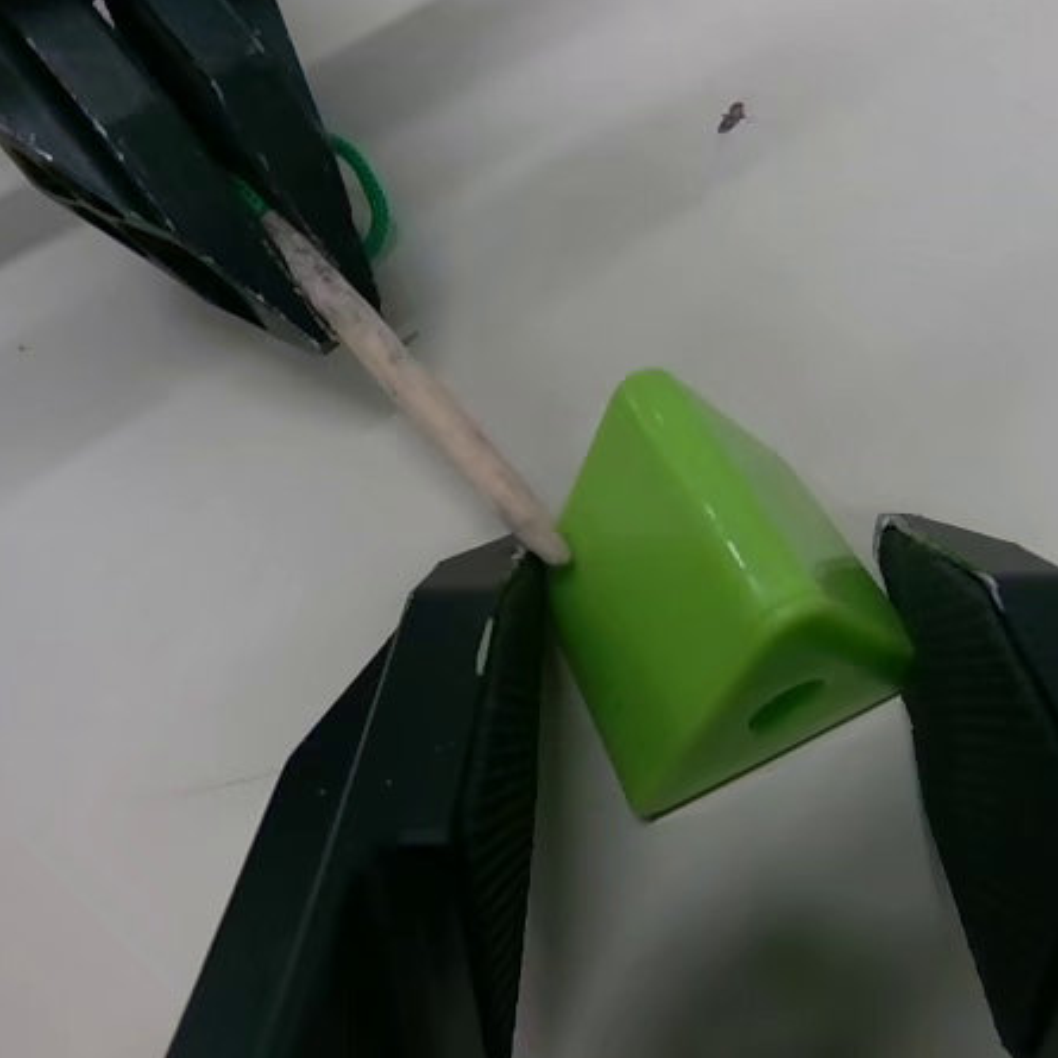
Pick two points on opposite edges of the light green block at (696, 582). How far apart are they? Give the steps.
Real size: about 3.7 cm
Opposite edges: (607, 412), (786, 753)
Size in pixels = sqrt((786 - 607)^2 + (753 - 412)^2) = 385 px
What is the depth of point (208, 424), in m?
0.120
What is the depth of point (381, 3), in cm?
16.6
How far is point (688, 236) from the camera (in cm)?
13.0
